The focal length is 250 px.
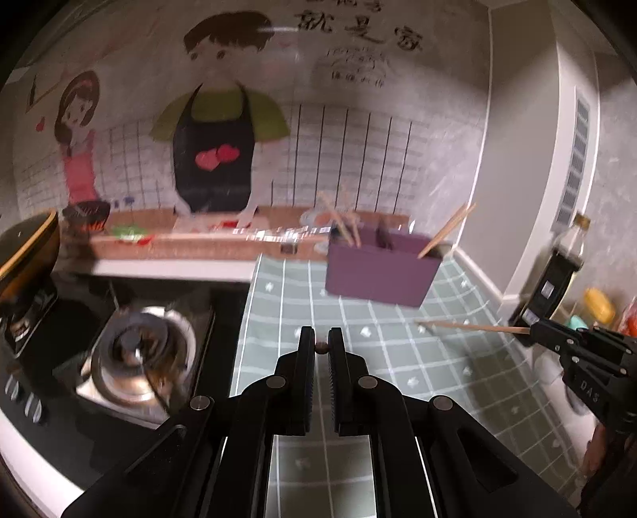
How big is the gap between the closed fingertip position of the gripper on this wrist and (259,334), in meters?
0.224

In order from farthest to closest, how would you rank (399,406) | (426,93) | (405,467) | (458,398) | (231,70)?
(426,93) → (231,70) → (458,398) → (399,406) → (405,467)

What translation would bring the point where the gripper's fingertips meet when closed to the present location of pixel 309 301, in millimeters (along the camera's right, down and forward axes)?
(-17, 18, 277)

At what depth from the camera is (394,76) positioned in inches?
12.59

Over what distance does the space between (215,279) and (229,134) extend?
0.863ft

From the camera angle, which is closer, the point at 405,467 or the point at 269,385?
the point at 405,467

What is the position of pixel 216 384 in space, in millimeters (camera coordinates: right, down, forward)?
(-125, 139, 255)

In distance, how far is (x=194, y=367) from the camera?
0.260 metres

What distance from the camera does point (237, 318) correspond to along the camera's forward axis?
0.351 m

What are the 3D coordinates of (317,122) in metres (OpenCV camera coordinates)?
(-0.003, -0.251, 0.367)

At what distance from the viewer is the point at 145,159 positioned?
0.356 metres

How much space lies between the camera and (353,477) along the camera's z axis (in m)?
0.180

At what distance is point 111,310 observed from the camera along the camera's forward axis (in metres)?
0.315

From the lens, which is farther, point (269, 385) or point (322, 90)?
point (322, 90)

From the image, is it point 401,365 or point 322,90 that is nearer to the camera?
point 401,365

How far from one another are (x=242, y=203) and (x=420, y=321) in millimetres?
383

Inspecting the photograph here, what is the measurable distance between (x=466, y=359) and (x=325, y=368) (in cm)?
22.3

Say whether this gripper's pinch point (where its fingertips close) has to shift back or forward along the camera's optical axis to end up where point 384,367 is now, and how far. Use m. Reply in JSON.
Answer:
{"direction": "forward", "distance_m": 0.174}

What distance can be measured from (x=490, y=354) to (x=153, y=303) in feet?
1.888

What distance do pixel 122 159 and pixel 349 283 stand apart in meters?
0.523

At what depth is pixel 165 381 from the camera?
0.779 feet

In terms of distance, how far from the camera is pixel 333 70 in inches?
12.31

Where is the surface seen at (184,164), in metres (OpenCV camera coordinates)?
(-0.253, -0.197, 0.378)

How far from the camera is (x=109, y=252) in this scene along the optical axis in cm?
43.6

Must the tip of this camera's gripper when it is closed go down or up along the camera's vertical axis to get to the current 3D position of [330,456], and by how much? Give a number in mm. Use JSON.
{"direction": "down", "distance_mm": 157}

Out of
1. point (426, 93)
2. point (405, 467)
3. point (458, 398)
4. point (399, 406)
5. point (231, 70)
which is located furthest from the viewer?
point (426, 93)

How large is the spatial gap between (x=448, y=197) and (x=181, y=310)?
552 mm
